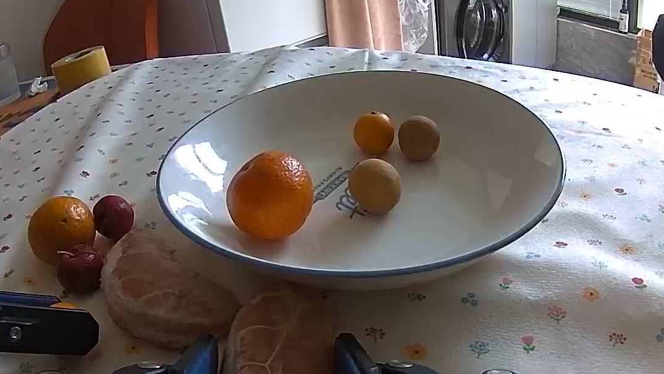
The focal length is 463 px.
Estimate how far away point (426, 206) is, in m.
0.227
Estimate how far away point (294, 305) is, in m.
0.152
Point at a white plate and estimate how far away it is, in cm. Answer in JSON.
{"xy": [530, 218], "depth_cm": 15.4}
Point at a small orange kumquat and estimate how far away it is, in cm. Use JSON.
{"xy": [374, 133], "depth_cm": 26.8}
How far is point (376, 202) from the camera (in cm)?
22.2
